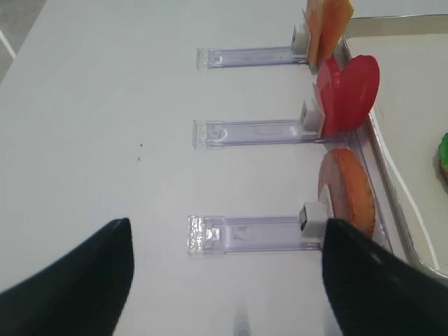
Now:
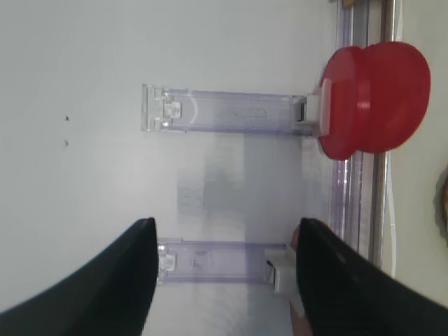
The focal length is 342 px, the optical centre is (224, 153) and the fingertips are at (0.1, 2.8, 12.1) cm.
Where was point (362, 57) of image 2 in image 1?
[334, 65]
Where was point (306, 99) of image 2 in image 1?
[305, 102]
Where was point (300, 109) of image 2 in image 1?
[303, 114]
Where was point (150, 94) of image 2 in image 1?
[198, 125]
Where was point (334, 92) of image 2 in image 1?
[322, 96]
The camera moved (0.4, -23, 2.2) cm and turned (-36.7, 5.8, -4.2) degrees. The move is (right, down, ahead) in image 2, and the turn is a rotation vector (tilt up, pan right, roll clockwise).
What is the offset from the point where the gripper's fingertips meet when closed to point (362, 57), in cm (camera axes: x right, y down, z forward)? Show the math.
Same point in image 1: (334, 65)
Lens distortion: small
Corrected for the turn = (334, 65) rotated by (36.7, -5.8, 4.2) degrees = (361, -245)
Disparity in y = -245 − 57 = -302 px
Pixels from centre = -245 − 153 = -398 px
Depth = (focal length × move down − pixels from centre × move ahead) ÷ disparity = (342 × (-23) − (-398) × 2.2) ÷ (-302) = (-7866 − (-875.6)) ÷ (-302) = -6990.4 ÷ (-302) = 23.1 cm
Right of the camera = (x − centre x) × depth ÷ focal length = (362 − 224) × 23.1 ÷ 342 = 9.3 cm
Down from the camera = (y − centre y) × depth ÷ focal length = (57 − 153) × 23.1 ÷ 342 = -6.5 cm
From the fingertips = (right, down, depth) − fingertips = (9.3, -6.5, 23.1) − (0.1, 2.8, 12.1) = (9.2, -9.3, 11.0) cm
If I closed now, would that point be between the fingertips? no
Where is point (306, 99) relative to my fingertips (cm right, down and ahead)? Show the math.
Same point in image 1: (305, 102)
Lens distortion: small
Corrected for the turn = (305, 102) rotated by (36.7, -5.8, 4.2) degrees = (307, -177)
Disparity in y = -177 − 99 = -276 px
Pixels from centre = -177 − 153 = -330 px
Depth = (focal length × move down − pixels from centre × move ahead) ÷ disparity = (342 × (-23) − (-330) × 2.2) ÷ (-276) = (-7866 − (-726)) ÷ (-276) = -7140 ÷ (-276) = 25.9 cm
Right of the camera = (x − centre x) × depth ÷ focal length = (306 − 224) × 25.9 ÷ 342 = 6.2 cm
Down from the camera = (y − centre y) × depth ÷ focal length = (99 − 153) × 25.9 ÷ 342 = -4.1 cm
From the fingertips = (right, down, depth) − fingertips = (6.2, -4.1, 25.9) − (0.1, 2.8, 12.1) = (6.1, -6.9, 13.8) cm
If I closed now, would that point be between the fingertips? no
